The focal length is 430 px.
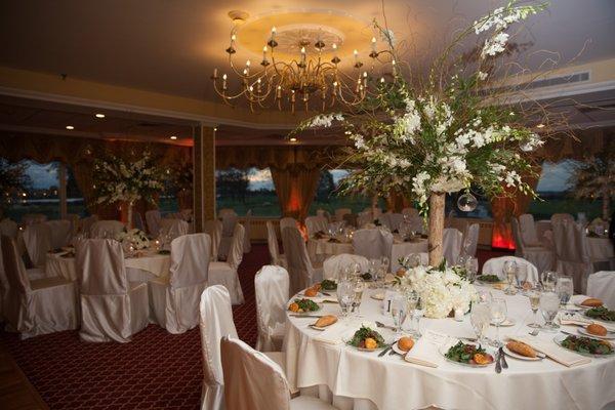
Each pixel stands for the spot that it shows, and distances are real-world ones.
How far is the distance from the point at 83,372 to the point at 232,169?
997cm

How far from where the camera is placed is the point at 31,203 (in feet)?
35.6

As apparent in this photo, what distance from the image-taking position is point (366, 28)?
4234 millimetres

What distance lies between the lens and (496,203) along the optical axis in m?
10.6

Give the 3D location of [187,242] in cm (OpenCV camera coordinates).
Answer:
(-138, 43, 495)

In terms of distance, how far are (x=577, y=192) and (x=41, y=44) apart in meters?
8.70

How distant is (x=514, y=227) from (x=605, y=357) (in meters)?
6.14

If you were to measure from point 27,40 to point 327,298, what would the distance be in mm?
4211

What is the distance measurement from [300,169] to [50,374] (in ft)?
31.5

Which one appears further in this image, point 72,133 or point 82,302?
point 72,133

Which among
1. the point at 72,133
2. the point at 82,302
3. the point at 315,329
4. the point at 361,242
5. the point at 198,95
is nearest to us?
the point at 315,329

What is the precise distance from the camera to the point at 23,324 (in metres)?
4.66

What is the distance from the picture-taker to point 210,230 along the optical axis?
7691mm

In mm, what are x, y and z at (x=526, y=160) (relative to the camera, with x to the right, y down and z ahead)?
(1438, -293, 2850)

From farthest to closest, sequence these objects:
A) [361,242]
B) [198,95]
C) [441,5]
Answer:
1. [198,95]
2. [361,242]
3. [441,5]

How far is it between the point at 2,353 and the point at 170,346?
1.61 meters

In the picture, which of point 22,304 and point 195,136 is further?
point 195,136

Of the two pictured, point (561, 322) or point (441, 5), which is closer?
point (561, 322)

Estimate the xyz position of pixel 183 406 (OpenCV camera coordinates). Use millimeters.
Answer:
(-936, 1526, 3287)

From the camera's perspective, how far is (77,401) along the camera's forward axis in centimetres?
338

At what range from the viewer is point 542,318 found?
2.57m

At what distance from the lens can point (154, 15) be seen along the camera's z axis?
390cm

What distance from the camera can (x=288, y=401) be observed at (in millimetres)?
1600
